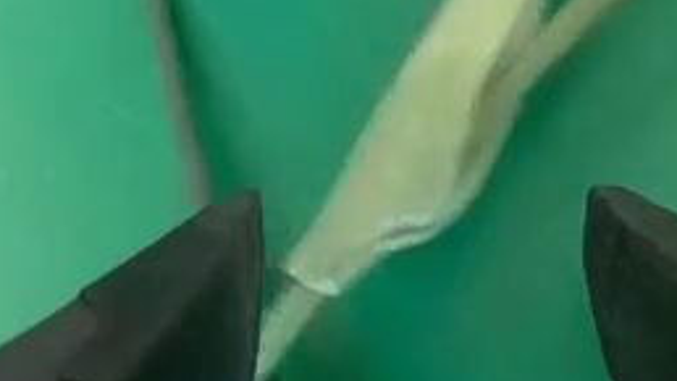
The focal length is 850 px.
depth to point (116, 56) (meters): 0.161
depth to point (596, 285) (meters): 0.102
depth to point (93, 216) (meters): 0.154
depth to point (615, 374) (meters): 0.098
depth to point (413, 93) (meters): 0.128
